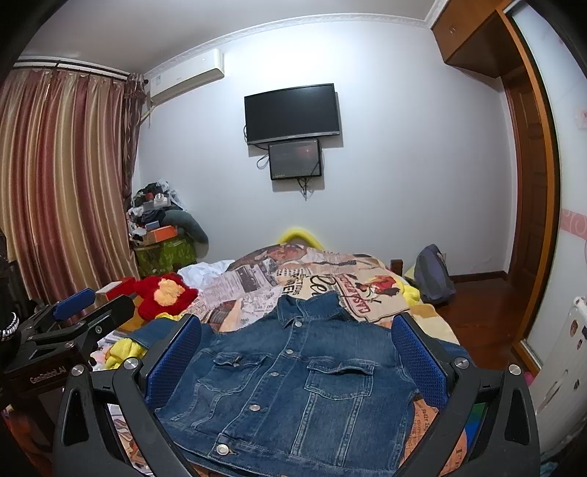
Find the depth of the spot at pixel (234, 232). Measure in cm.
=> It's about 199.3 cm away.
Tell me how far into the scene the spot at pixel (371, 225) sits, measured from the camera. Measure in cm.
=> About 176.0 cm from the camera.
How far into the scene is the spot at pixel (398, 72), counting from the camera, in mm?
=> Close to 1323 mm.
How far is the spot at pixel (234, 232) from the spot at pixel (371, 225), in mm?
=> Estimated: 1192 mm.
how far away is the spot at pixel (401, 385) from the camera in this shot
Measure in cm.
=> It's roughly 31.4 cm from the lens.
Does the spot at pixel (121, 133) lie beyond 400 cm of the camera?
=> No
